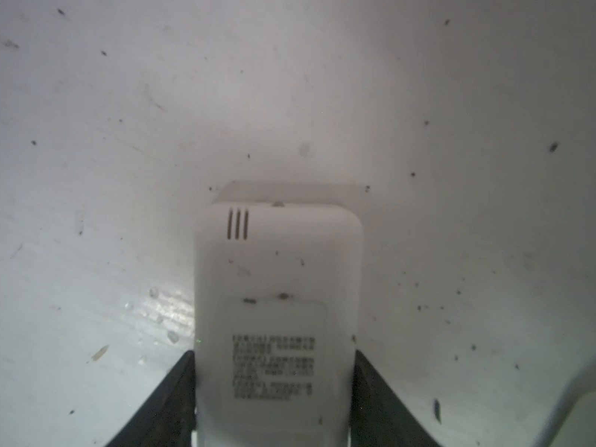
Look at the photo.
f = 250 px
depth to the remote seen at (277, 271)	0.075 metres
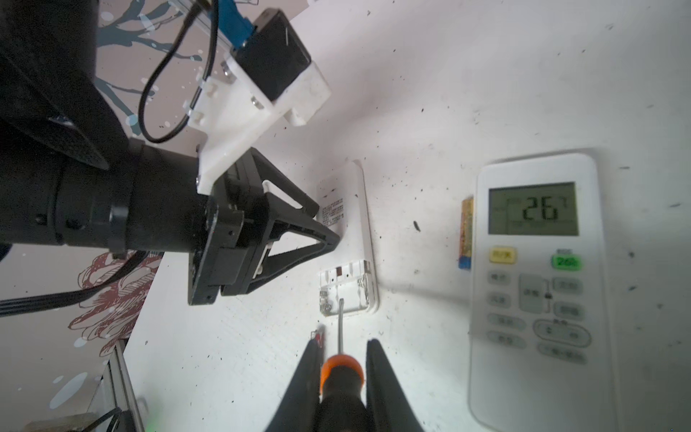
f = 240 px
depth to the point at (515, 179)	0.139 metres
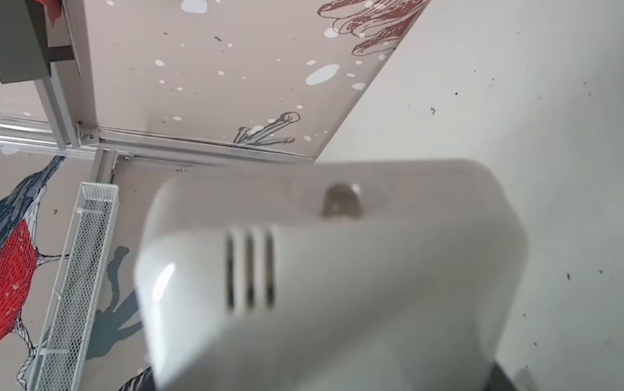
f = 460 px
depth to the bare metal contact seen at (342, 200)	0.062 metres
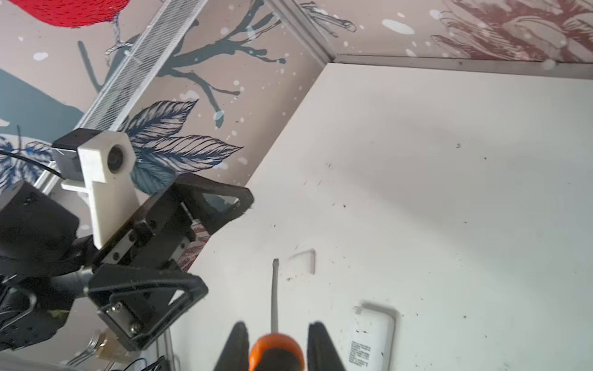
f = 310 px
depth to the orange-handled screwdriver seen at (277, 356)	0.080 metres
